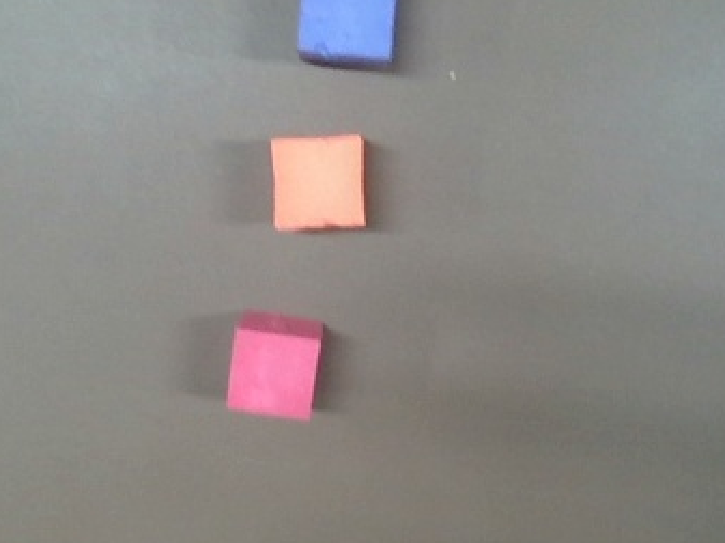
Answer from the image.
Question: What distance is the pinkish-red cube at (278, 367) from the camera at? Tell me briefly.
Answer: Looks like 0.587 metres.

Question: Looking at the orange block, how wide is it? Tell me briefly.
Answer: 0.062 metres, roughly.

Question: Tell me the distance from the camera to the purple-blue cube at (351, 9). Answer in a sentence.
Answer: The depth is 0.542 metres.

